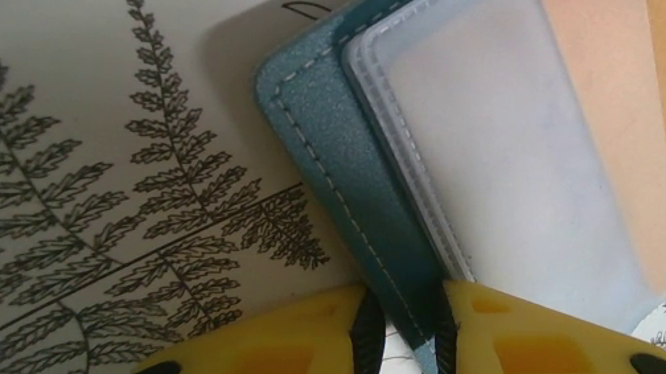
- find the forward offset of the wallet from the fingertips along the gripper's axis
(Unit: mm) A rough figure will do.
- Roughly 8mm
- In this wrist-cam shot, is the wallet on the left or the right side of the fingers?
- Right
- How far above or below the gripper's pointing line is the wallet in the wrist camera image in mm? A rough figure will do.
- Up by 33mm
